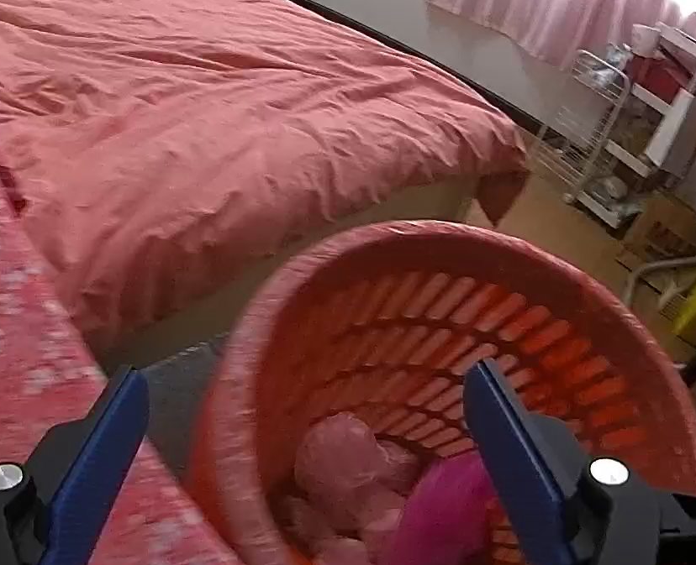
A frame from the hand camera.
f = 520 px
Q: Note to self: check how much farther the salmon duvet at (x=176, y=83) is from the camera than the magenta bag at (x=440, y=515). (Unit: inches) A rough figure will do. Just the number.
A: 21
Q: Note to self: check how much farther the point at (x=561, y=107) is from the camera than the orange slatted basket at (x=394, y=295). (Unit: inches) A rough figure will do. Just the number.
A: 71
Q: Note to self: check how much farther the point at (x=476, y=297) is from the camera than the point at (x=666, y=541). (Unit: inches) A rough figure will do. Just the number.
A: 11
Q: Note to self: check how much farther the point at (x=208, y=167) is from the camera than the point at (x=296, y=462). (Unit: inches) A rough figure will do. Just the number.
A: 11
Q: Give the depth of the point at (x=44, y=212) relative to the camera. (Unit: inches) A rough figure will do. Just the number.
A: 21
